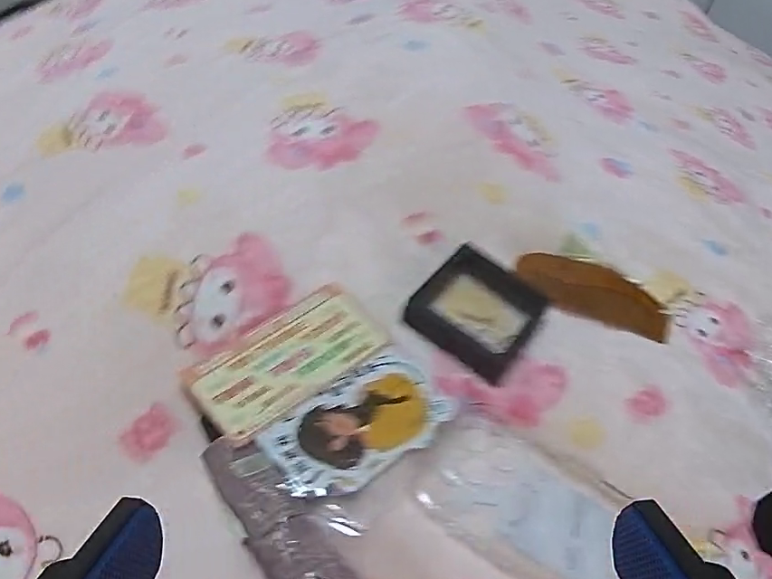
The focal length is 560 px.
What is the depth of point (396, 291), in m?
0.346
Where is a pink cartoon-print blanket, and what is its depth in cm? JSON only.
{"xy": [206, 118], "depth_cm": 40.8}
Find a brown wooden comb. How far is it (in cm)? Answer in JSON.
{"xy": [595, 297], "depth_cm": 37.7}
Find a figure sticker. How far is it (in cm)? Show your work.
Location: (359, 425)
Opposite edges: (332, 386), (386, 469)
Span in the image = sqrt((386 - 332)^2 + (469 - 386)^2) = 99 px
True span: about 5.3 cm
Depth = focal length * true span / span in the image = 560 * 5.3 / 99 = 30.0 cm
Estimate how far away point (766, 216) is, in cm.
48.6
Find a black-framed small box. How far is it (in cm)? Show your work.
Location: (475, 310)
Opposite edges: (429, 277), (526, 345)
Span in the image = sqrt((526 - 429)^2 + (345 - 277)^2) = 118 px
True span: about 7.4 cm
Depth = focal length * true span / span in the image = 560 * 7.4 / 118 = 35.1 cm
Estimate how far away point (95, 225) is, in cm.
32.3
